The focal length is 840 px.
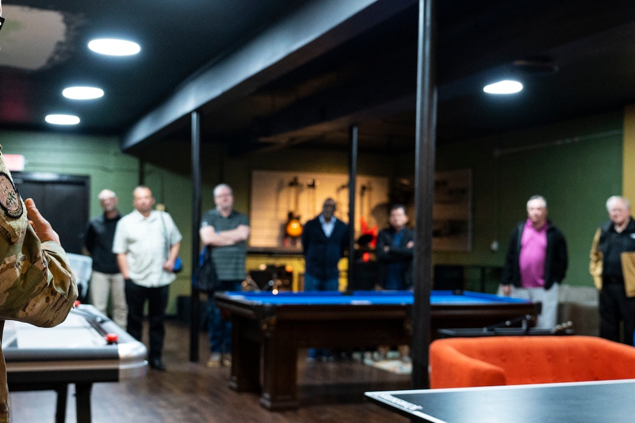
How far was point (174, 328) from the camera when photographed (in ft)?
38.5

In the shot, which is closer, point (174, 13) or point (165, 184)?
point (174, 13)

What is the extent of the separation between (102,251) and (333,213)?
226 centimetres

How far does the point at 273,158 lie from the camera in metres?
13.7

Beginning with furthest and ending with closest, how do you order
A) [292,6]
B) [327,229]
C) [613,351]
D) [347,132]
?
[347,132]
[327,229]
[292,6]
[613,351]

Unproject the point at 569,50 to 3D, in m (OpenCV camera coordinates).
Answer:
(1.52, -0.97, 5.16)

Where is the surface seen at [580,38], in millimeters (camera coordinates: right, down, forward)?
(1464, -960, 4753)

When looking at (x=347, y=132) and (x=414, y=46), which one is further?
(x=347, y=132)

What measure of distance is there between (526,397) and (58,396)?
3.04 meters

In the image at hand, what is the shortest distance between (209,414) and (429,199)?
2327mm

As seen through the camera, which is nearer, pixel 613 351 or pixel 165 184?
pixel 613 351

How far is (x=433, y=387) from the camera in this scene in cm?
424

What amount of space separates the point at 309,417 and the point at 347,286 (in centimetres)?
291

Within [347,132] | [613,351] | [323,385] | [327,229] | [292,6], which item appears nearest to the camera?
[613,351]

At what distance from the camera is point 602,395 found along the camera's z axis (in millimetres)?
2446

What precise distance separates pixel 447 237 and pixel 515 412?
35.9 feet

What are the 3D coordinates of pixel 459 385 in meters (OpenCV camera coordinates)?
(0.62, 0.76, 3.67)

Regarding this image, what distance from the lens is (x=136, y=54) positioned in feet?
24.2

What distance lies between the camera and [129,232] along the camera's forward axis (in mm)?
7398

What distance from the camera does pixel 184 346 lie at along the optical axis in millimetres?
9491

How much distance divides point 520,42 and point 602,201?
5331 millimetres

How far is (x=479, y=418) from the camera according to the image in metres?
2.08

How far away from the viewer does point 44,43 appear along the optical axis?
23.3 ft
